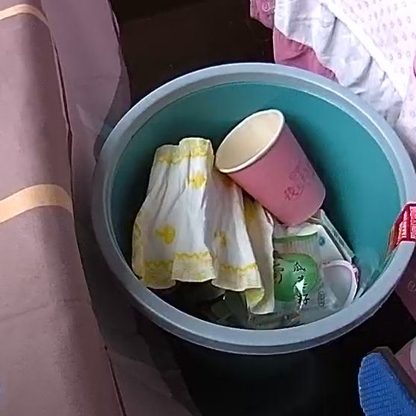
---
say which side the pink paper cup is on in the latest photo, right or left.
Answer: right
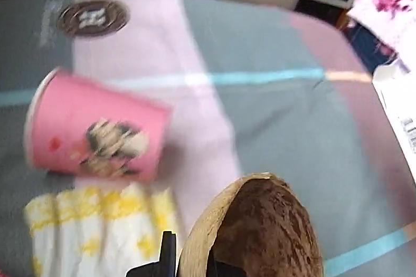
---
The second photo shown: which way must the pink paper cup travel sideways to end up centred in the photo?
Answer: right
